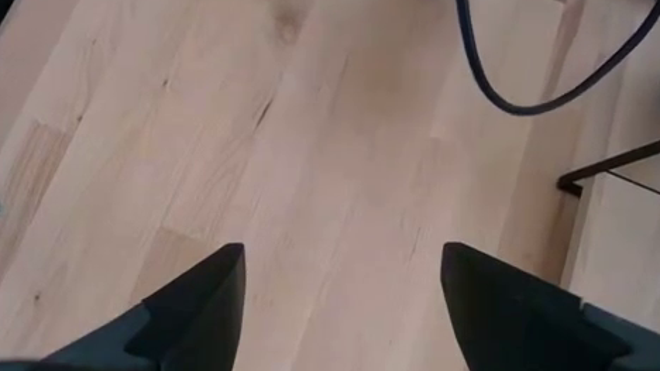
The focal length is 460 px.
(1) How far apart are the spot at pixel [399, 370] and the spot at pixel [57, 182] in real space, point to point? Give it in centimetres. Digits only.
Solution: 32.3
(2) How far apart are the spot at pixel [50, 161] and the spot at pixel [134, 162] in real space, point to point? Give it in centimetres. Digits only.
Solution: 6.7
(3) How far apart are the spot at pixel [254, 247] and the spot at pixel [559, 326] in real space, point to point? Give it in centimetres. Digits only.
Solution: 32.8
(4) The spot at pixel [57, 182] is how far from the camera? Give it in centimetres. Digits only.
Solution: 35.5
(5) Work out how far the spot at pixel [155, 95] is from the camera's viewpoint. Give it in centimetres. Digits only.
Solution: 38.2
(6) depth of the spot at pixel [559, 326]
Give it in centimetres. Digits only.
Solution: 6.8
(7) How far away from the viewer does the spot at pixel [399, 370] sit? Give it in centimetres. Digits only.
Solution: 38.9
